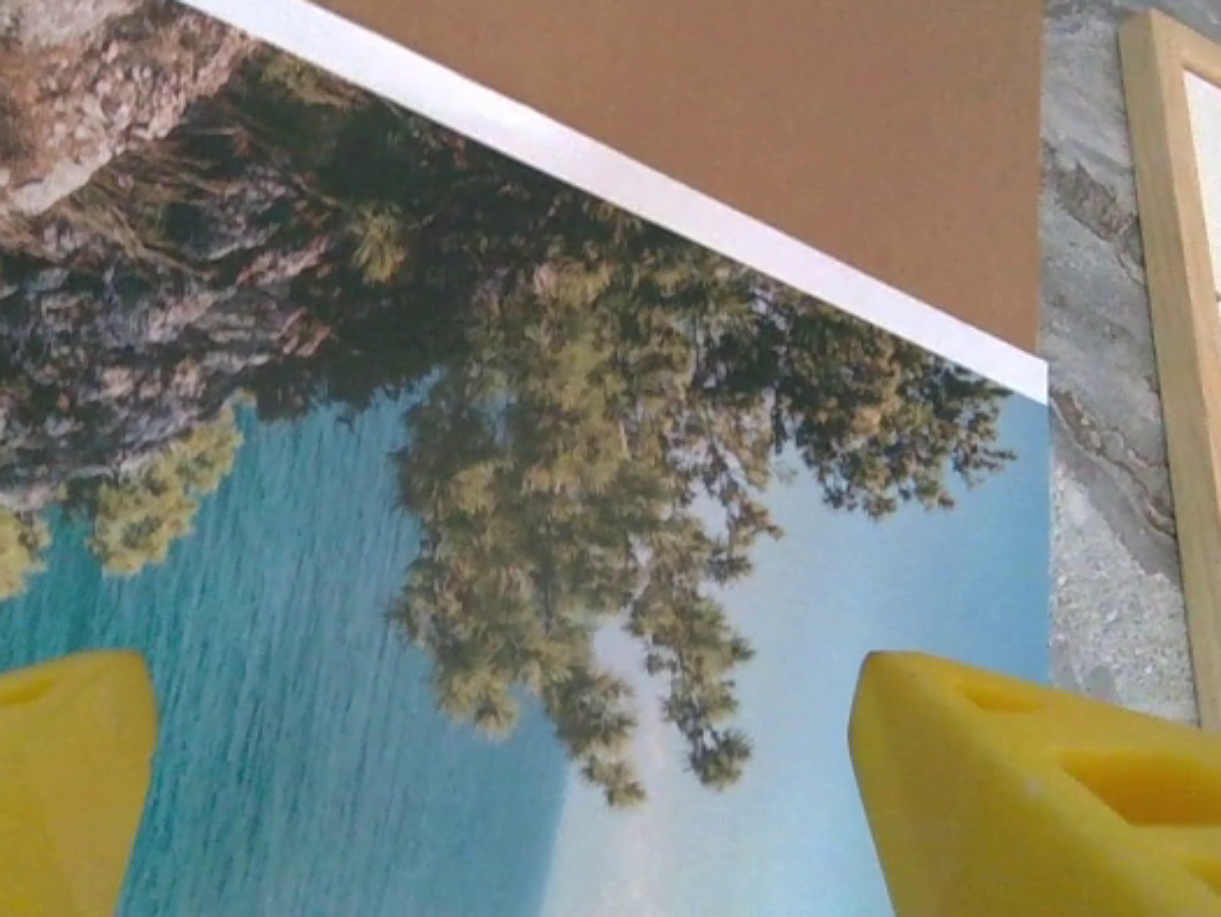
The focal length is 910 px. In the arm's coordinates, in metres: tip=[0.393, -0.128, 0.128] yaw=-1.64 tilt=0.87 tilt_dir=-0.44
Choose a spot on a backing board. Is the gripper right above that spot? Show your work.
Backing board: pixel (665, 12)
Going straight down, the gripper lands at: (298, 699)
Gap right in the picture ≈ 0.097 m
Gap up in the picture ≈ 0.200 m
Picture right, in the arm's axes = (cos(yaw), sin(yaw)) = (cos(-1.64), sin(-1.64)) = (-0.069, -0.998)
Picture up, in the arm's axes = (-sin(yaw), cos(yaw)) = (0.998, -0.069)
Move = gap right × picture right + gap up × picture up = 0.097 × (-0.069, -0.998) + 0.200 × (0.998, -0.069) = (0.193, -0.111) m
New position = tip + move = (0.393, -0.128) + (0.193, -0.111) = (0.586, -0.239) m
Distance to move = √(0.193² + (-0.111)²) = 0.223 m
Lined up (within 0.02 m)? 0.223 ≥ 0.02, so no
